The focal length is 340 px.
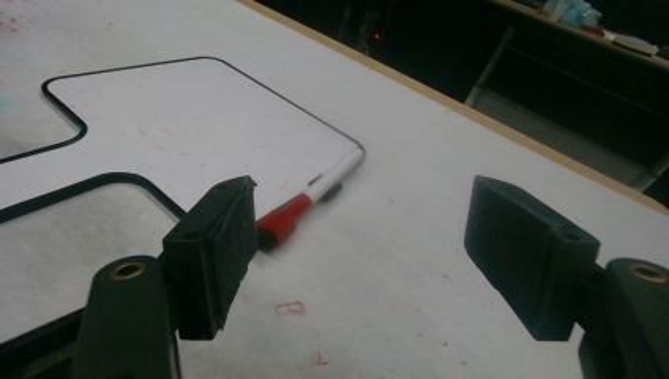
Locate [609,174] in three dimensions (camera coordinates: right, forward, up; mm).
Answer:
(1161, 1432, 62)

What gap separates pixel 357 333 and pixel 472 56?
5.490 feet

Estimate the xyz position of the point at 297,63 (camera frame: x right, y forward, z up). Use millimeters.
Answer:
(-44, 411, 150)

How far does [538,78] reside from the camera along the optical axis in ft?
4.694

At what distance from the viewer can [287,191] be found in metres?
0.228

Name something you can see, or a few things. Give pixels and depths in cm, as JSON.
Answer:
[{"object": "marker", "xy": [313, 202], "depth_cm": 22.4}]

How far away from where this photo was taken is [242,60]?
377mm

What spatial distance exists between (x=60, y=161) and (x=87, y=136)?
1.11 inches

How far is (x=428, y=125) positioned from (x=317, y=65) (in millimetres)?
157

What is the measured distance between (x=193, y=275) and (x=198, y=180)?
0.159 metres

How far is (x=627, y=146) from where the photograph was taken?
1.355 m

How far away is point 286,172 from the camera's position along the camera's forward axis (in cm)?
24.3

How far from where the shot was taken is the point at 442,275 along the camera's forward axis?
212mm

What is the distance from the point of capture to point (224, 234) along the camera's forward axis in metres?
0.075

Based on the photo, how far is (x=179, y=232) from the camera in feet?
0.225

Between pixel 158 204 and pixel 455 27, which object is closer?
pixel 158 204

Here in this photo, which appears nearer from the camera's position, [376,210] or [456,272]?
[456,272]

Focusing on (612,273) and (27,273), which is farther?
(27,273)
